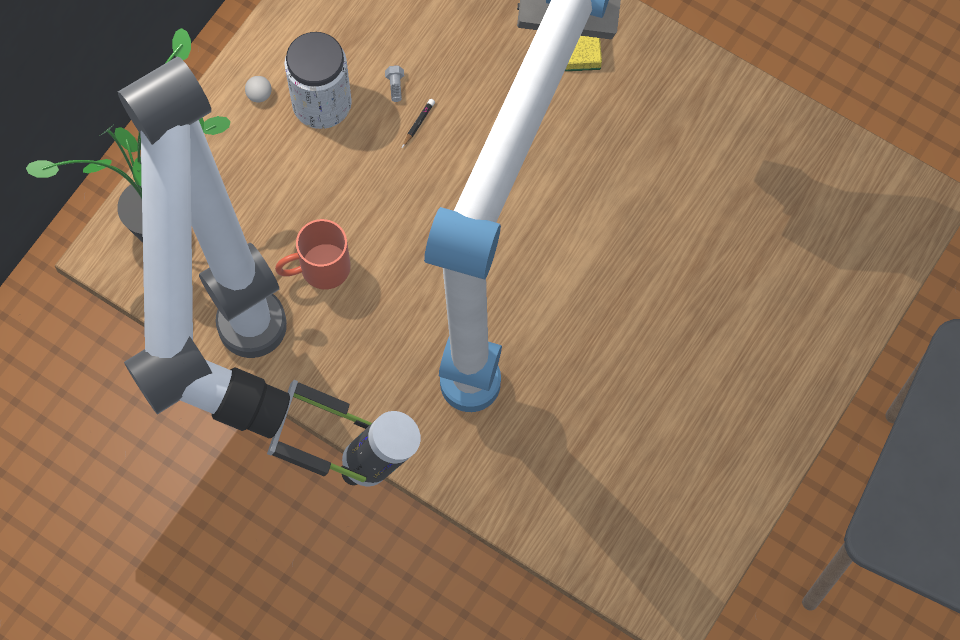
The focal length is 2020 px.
real distance the ball seen at x=258, y=89 to point x=888, y=253 (meters) = 0.96
the bottle seen at x=382, y=448 compared to the ball seen at x=258, y=89, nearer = bottle
the jar seen at x=318, y=80 to the bottle seen at x=382, y=448 dist (meters) = 0.67
sensor-to-jar seen at x=318, y=80 distance (meters) = 2.88
point x=474, y=113 z-depth (meters) = 3.03
depth of the mug seen at x=319, y=255 (meters) = 2.95
